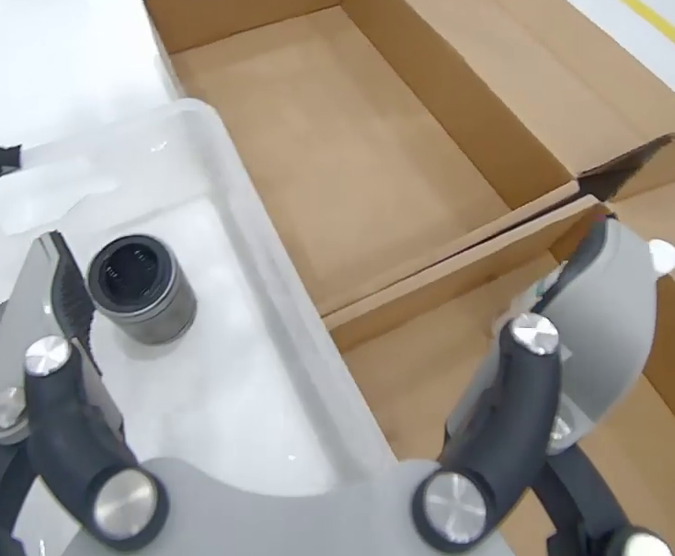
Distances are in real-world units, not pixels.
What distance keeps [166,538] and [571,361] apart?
0.256ft

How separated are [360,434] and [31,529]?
20.8 centimetres

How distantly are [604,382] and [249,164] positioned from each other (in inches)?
12.37

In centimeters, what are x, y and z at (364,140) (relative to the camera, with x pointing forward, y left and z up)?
(37.5, -2.0, 12.0)

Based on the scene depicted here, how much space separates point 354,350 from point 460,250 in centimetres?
9.7

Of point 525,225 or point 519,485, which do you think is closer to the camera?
point 519,485

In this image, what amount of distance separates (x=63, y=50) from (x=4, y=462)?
455mm

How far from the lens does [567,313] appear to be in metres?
0.092

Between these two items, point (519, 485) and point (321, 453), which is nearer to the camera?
point (519, 485)

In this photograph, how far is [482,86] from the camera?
0.328m

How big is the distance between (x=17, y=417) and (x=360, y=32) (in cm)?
45.2

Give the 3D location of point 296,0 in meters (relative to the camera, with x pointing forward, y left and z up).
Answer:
(0.405, 0.044, 0.282)

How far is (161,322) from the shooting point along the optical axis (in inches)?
10.23

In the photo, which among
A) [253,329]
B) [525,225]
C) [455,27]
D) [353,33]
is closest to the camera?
[525,225]

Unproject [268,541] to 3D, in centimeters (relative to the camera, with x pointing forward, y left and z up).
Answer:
(6.0, 0.9, -3.3)

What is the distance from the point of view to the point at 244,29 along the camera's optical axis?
0.406 meters

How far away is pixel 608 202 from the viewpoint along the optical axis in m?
0.294

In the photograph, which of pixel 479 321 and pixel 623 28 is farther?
pixel 623 28

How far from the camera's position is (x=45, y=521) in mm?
260

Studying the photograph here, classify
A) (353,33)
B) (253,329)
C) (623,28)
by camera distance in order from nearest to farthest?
(253,329) → (353,33) → (623,28)

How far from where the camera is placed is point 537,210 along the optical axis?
0.938ft

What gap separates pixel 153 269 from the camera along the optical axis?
0.851 feet

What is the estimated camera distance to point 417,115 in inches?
15.37
